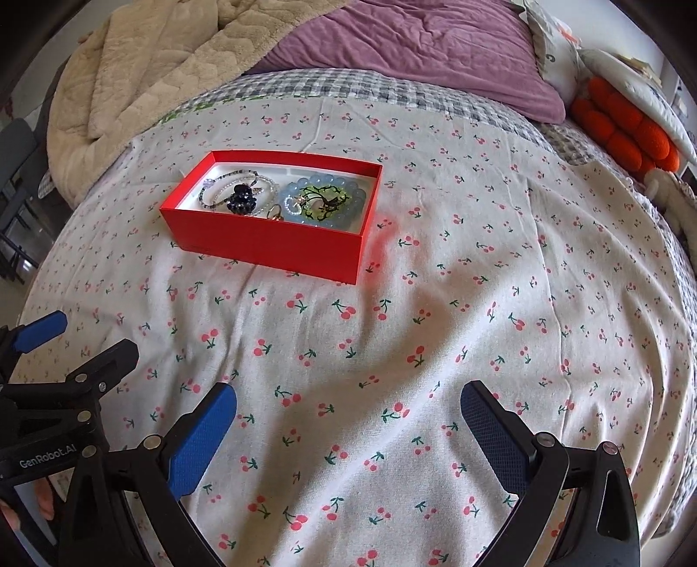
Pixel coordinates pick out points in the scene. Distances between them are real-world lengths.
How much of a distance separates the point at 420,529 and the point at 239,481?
0.394ft

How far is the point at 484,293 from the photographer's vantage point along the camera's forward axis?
0.612ft

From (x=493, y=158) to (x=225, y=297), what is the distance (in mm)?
383

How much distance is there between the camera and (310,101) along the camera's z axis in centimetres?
30.9

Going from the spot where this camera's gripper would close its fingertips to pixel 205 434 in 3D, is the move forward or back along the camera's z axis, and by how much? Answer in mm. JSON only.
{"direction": "back", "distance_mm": 51}

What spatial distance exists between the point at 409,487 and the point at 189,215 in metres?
0.251

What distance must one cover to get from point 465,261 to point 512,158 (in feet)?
0.783

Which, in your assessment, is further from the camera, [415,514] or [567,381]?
[567,381]

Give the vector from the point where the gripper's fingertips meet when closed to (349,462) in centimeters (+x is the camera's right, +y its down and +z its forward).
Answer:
(-0.1, 5.1, 0.3)

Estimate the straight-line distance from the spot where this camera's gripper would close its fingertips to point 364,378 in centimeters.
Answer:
4.6

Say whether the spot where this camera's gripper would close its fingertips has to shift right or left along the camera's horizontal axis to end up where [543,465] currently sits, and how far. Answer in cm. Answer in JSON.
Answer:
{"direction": "right", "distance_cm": 5.3}

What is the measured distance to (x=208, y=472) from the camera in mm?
137

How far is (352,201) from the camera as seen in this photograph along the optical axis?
20.2 cm

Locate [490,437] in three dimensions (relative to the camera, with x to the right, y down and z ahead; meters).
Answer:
(0.051, 0.047, 0.079)

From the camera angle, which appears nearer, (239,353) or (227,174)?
(239,353)

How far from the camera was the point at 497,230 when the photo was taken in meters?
0.245

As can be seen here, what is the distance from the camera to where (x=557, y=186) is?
282 millimetres

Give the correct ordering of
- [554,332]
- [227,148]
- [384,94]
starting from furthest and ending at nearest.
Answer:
[384,94] > [227,148] > [554,332]

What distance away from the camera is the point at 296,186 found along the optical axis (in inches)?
8.28

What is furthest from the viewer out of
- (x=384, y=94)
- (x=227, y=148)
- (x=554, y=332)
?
(x=384, y=94)

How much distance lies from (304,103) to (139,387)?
1.341 ft

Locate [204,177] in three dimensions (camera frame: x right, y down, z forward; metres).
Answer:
(-0.145, -0.128, 0.215)

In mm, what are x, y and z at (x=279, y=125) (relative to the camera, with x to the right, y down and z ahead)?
(-102, -264, 318)

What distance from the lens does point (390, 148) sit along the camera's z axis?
0.278m

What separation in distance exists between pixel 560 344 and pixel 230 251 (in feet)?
0.992

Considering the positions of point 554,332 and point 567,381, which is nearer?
point 567,381

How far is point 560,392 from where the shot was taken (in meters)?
0.158
